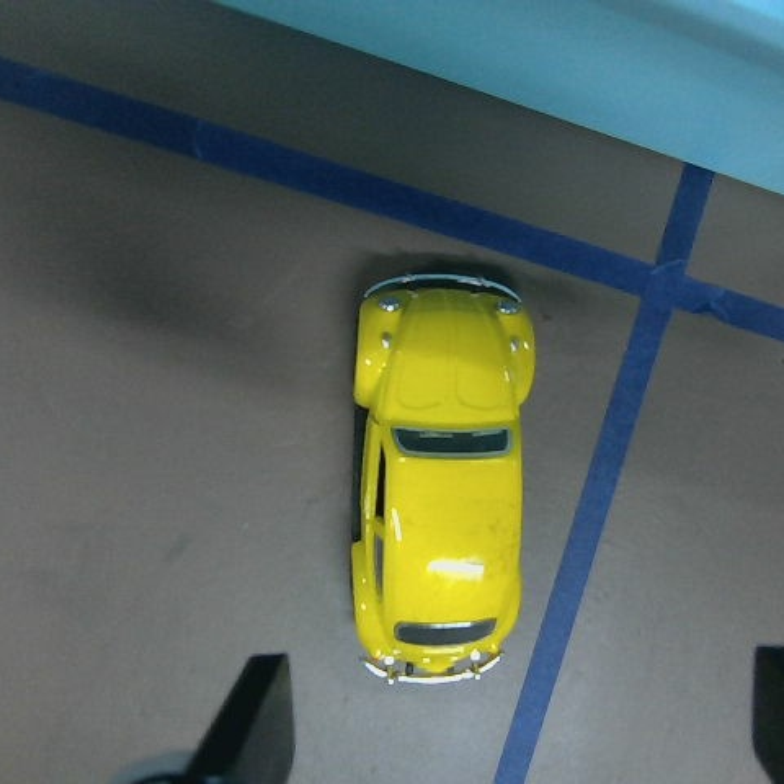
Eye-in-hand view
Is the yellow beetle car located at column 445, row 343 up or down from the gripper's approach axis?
up
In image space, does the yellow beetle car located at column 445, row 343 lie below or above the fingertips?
above
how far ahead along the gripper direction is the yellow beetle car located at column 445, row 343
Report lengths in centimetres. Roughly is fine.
roughly 4 centimetres
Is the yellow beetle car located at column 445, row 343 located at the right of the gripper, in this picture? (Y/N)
N
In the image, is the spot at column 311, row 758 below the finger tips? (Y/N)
Y
